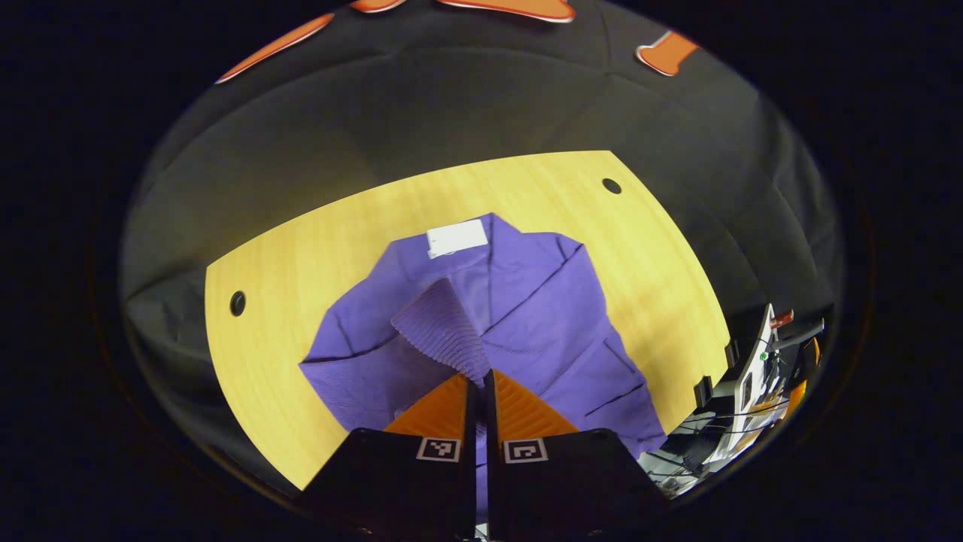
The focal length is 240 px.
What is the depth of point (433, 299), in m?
0.17
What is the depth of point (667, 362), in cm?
35.4
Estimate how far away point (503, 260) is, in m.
0.39
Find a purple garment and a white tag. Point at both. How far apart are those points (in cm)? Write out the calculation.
Purple garment: pixel (527, 288), depth ≈ 37.9 cm
White tag: pixel (453, 238), depth ≈ 40.1 cm
Offset in the image plane ≈ 15.4 cm
Depth offset = 40.1 − 37.9 = 2.2 cm
Total distance = √(offset in the image plane² + depth offset²) = √(15.4² + 2.2²) = 15.6 cm
